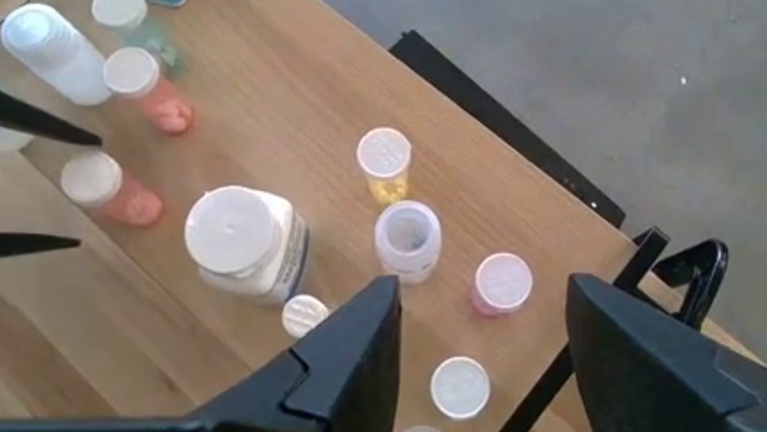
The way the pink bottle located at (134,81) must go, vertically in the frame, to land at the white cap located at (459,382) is down.
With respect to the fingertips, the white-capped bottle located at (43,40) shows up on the left side of the frame.
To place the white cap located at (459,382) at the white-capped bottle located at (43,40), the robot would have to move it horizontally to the left in the image.
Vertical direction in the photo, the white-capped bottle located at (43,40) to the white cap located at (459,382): down.
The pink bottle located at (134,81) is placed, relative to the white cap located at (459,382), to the left in this shot.
